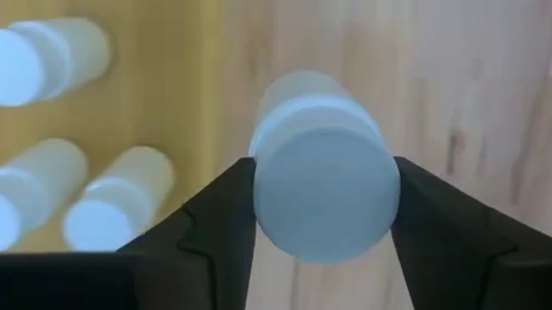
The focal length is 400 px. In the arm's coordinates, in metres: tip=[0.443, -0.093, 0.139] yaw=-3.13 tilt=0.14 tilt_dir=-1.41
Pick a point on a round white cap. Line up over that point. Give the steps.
Round white cap: pixel (3, 59)
Where the gripper would land: (324, 173)
Offset right in the picture ≈ -0.138 m
Offset up in the picture ≈ 0.023 m
Picture right, in the arm's axes = (cos(yaw), sin(yaw)) = (cos(-3.13), sin(-3.13)) = (-1.000, -0.012)
Picture up, in the arm's axes = (-sin(yaw), cos(yaw)) = (0.012, -1.000)
Move = offset right × picture right + offset up × picture up = -0.138 × (-1.000, -0.012) + 0.023 × (0.012, -1.000) = (0.138, -0.021) m
Goal = tip + move = (0.443, -0.093) + (0.138, -0.021) = (0.581, -0.114) m
Distance to move = √(0.138² + (-0.021)²) = 0.140 m
Lined up already (within 0.02 m)? 0.140 ≥ 0.02, so no
